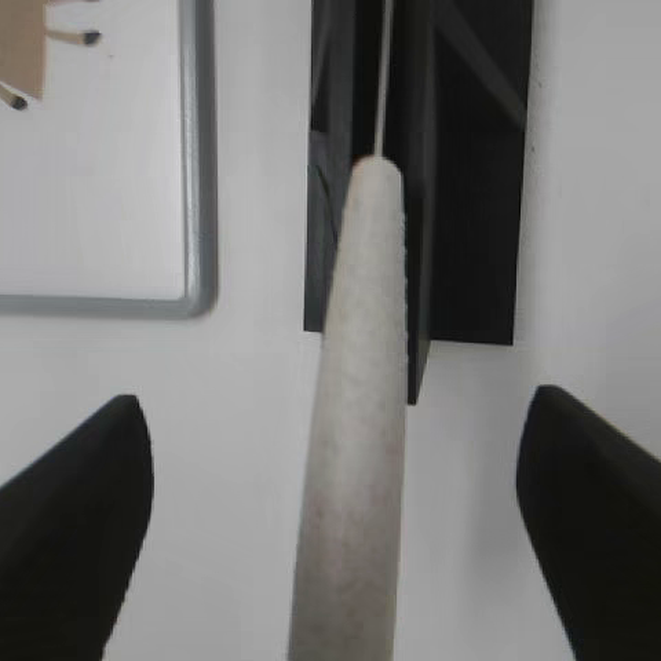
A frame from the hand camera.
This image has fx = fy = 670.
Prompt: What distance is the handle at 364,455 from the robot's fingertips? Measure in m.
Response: 0.006 meters

